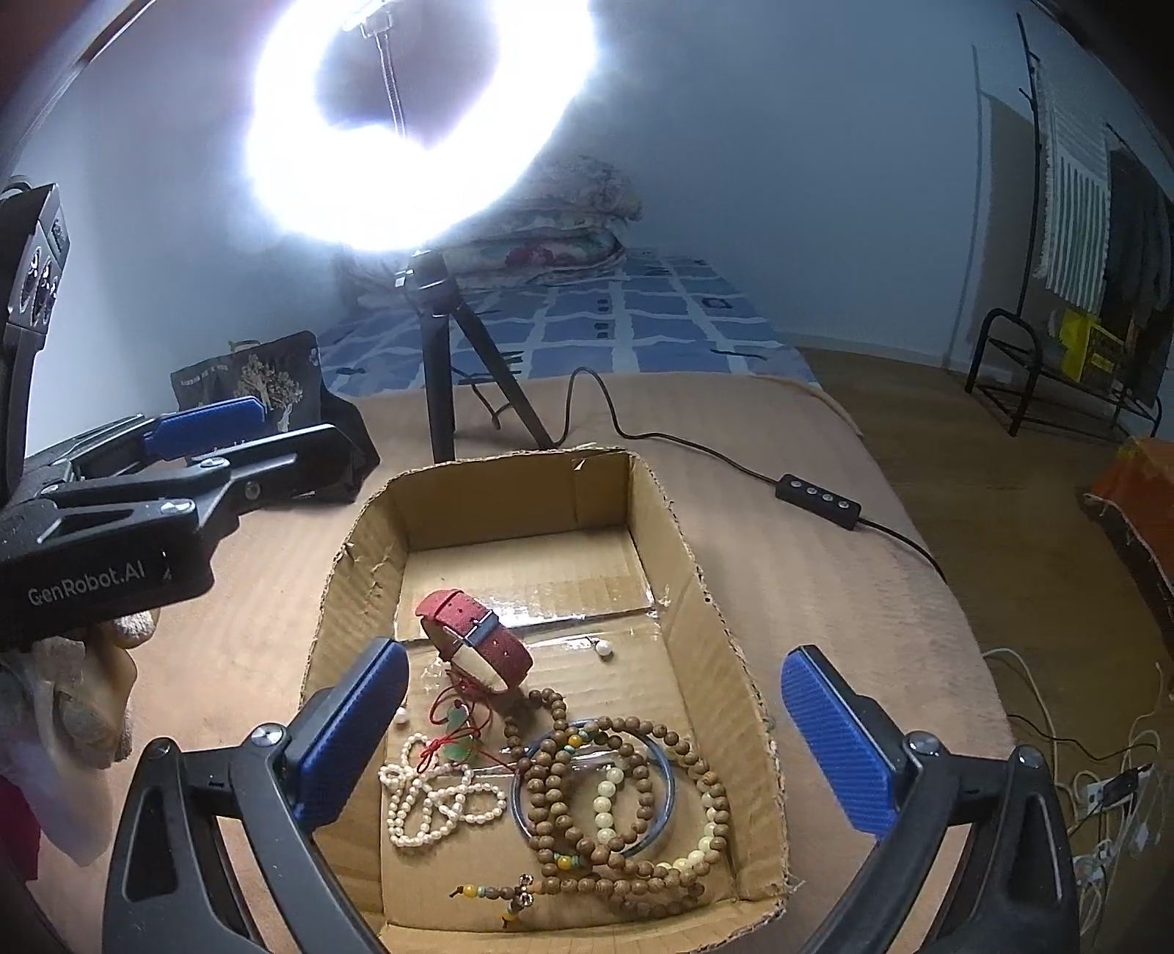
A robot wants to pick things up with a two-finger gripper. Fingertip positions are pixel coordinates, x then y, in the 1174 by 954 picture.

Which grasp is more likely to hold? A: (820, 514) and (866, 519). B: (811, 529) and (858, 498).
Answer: B

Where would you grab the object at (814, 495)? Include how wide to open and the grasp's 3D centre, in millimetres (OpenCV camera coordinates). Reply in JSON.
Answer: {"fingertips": [[795, 522], [828, 484]], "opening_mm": 66, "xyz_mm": [175, -6, 325]}

